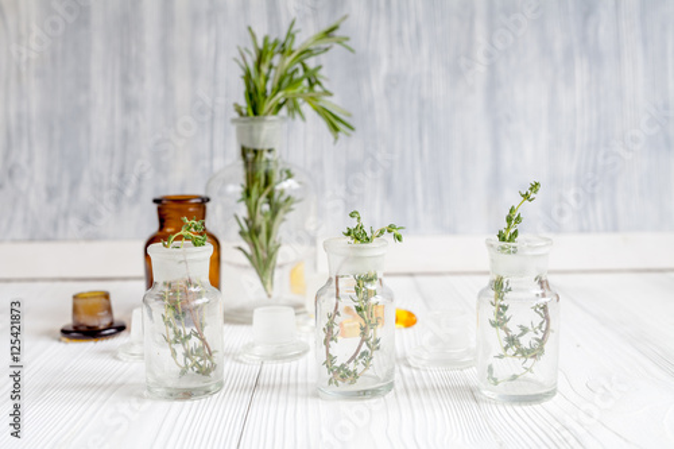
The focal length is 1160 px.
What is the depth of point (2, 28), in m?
0.913
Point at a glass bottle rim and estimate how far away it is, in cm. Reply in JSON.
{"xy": [522, 244], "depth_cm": 56.8}
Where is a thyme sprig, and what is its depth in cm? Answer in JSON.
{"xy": [500, 308], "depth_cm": 57.5}
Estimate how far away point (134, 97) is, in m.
0.920
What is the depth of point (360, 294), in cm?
57.7
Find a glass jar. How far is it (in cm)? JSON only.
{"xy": [263, 221], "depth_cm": 74.1}
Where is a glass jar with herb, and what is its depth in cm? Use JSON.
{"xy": [516, 317], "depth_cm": 57.6}
